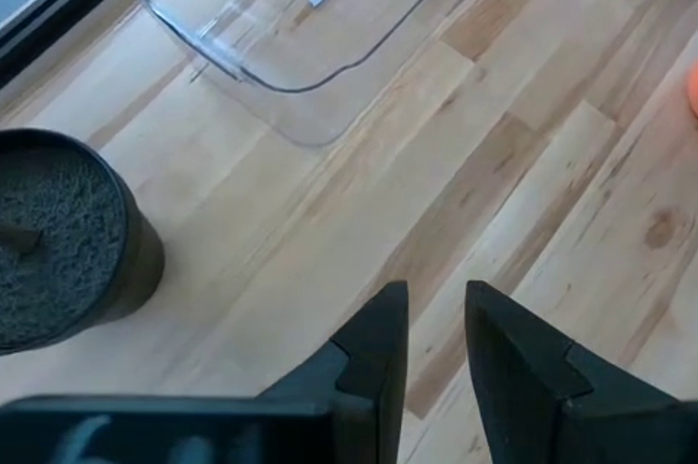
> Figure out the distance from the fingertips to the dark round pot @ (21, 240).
0.254 m.
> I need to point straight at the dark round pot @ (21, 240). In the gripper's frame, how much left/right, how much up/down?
Left 0.211 m, down 0.039 m.
